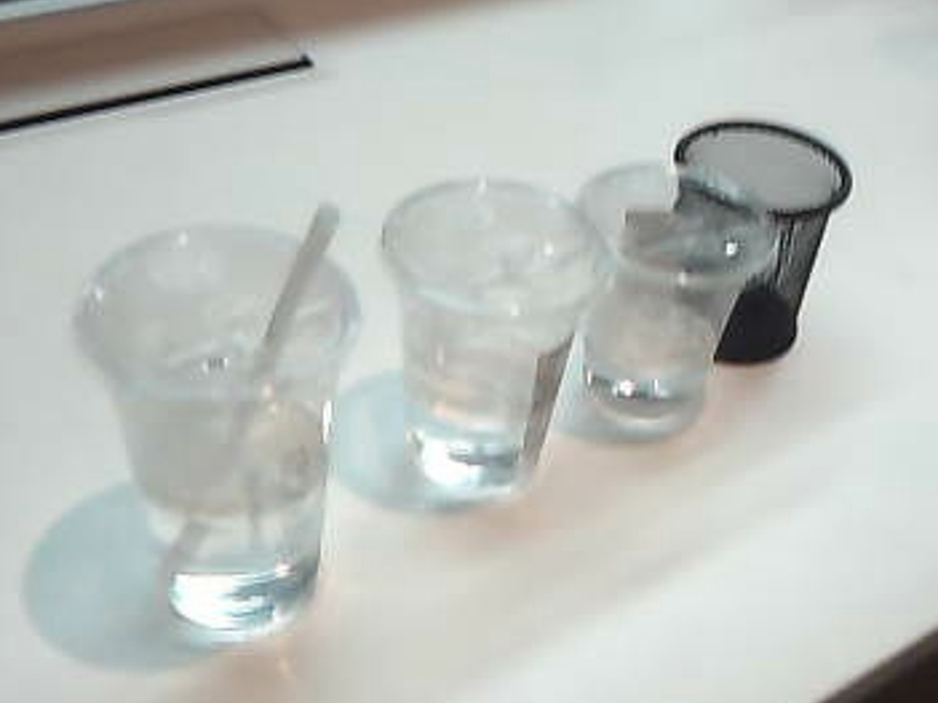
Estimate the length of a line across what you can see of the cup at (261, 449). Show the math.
Real size: about 16.1 cm
Edge pixels: (186, 227), (310, 594)
Size in pixels = sqrt((310 - 186)^2 + (594 - 227)^2) = 387 px
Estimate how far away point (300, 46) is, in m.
0.876
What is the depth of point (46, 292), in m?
0.648
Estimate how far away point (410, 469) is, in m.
0.581
